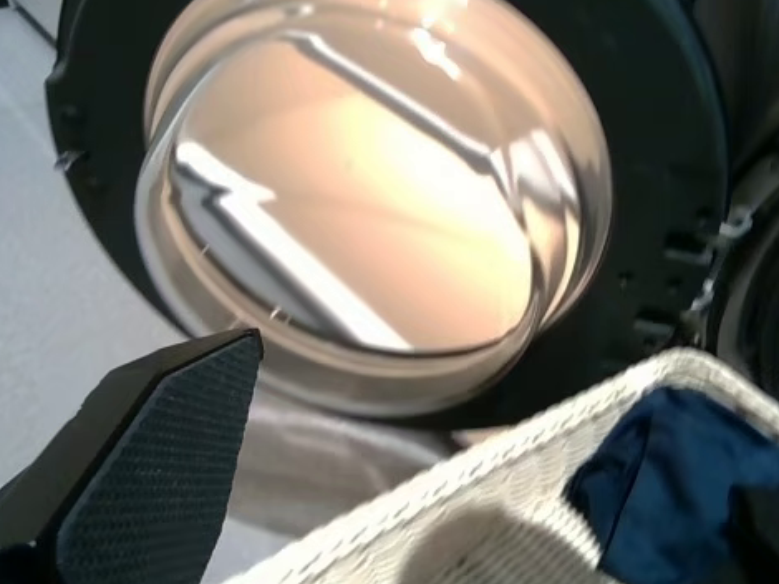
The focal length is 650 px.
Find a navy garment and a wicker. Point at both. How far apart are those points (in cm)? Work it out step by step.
Navy garment: at (653, 490), depth ~ 38.4 cm
Wicker: at (458, 578), depth ~ 35.0 cm
Gap in the image plane ~ 12.1 cm
Depth gap = 38.4 - 35.0 = 3.4 cm
Total distance = sqrt(gap in the image plane**2 + depth gap**2) = sqrt(12.1**2 + 3.4**2) = 12.6 cm
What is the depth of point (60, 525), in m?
0.060
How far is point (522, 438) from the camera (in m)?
0.363
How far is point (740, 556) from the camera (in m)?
0.358
